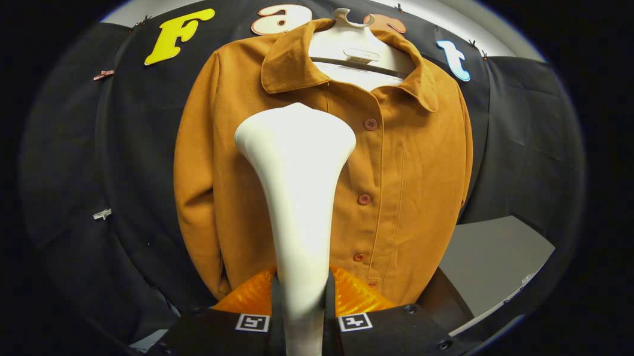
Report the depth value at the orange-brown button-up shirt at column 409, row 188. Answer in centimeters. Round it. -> 23 cm.
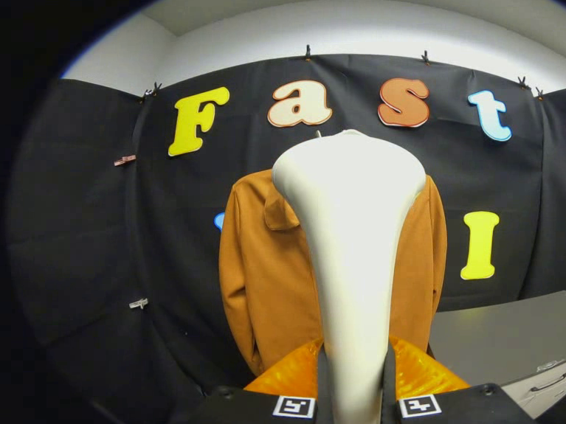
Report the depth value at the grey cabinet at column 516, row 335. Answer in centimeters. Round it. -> 24 cm.
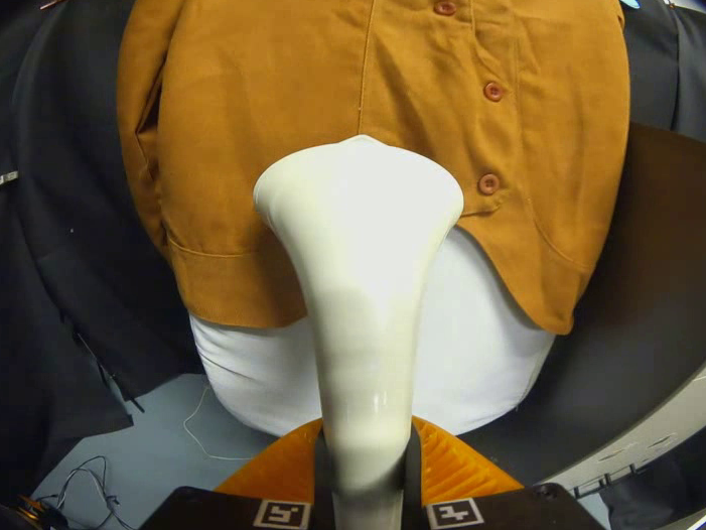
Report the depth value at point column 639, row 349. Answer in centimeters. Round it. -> 16 cm.
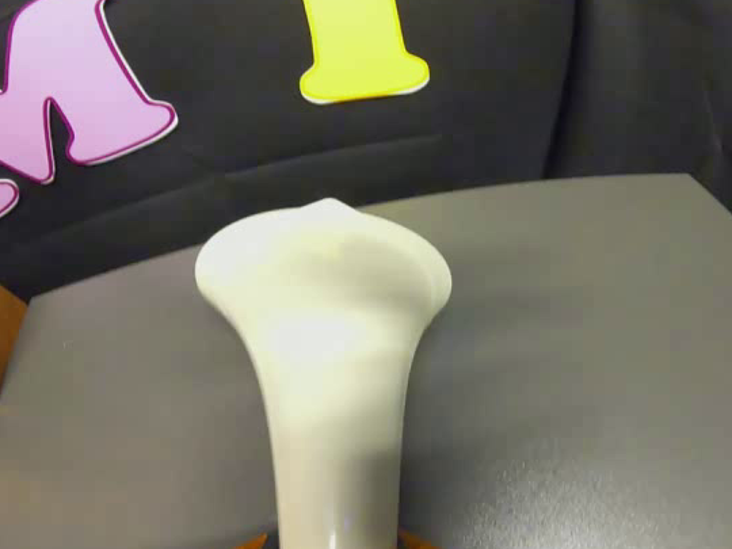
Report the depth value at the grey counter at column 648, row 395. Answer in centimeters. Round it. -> 16 cm.
